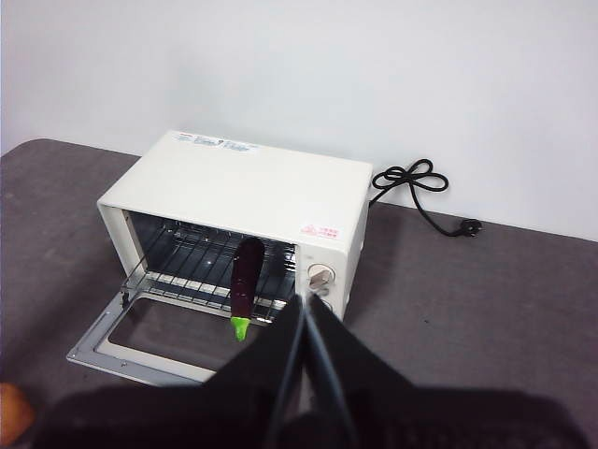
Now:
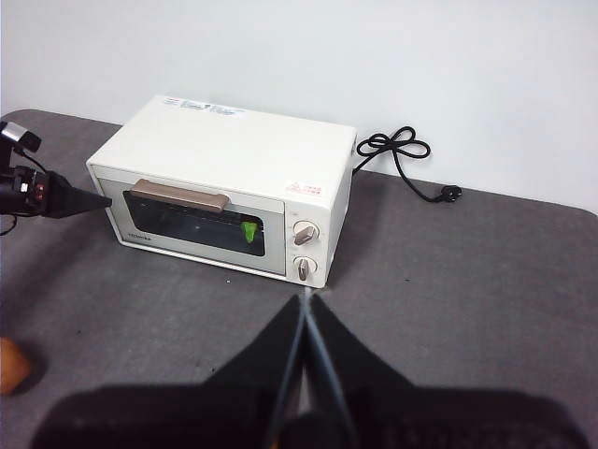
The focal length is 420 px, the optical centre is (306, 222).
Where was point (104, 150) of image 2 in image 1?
[116, 188]
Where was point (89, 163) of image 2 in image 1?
[99, 203]
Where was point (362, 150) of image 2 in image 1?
[377, 182]
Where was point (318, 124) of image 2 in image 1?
[333, 161]
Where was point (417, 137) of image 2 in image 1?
[434, 170]
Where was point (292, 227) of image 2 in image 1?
[307, 270]
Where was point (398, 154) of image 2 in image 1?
[415, 187]
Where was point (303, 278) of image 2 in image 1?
hidden
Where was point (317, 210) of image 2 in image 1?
[333, 253]
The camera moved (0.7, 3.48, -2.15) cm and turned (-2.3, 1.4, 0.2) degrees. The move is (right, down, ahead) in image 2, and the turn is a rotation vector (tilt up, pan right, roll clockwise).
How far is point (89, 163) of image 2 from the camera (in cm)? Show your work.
Match in image 1: (99, 203)
Lens distortion: small
Corrected for the turn = (99, 203) rotated by (2.3, -1.4, -0.2) degrees = (85, 186)
Parallax in y = 186 - 163 = 23 px
Pixels from centre = 186 - 222 = -36 px
Depth = (focal length * move down - pixels from centre * move ahead) / parallax = (420 * 3.48 - (-36) * (-2.15)) / 23 = (1461.6 - 77.4) / 23 = 1384.2 / 23 = 60.2 cm
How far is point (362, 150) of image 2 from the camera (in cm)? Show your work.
Match in image 1: (377, 182)
Lens distortion: small
Corrected for the turn = (377, 182) rotated by (2.3, -1.4, -0.2) degrees = (367, 165)
Parallax in y = 165 - 150 = 15 px
Pixels from centre = 165 - 222 = -57 px
Depth = (focal length * move down - pixels from centre * move ahead) / parallax = (420 * 3.48 - (-57) * (-2.15)) / 15 = (1461.6 - 122.55) / 15 = 1339.05 / 15 = 89.3 cm
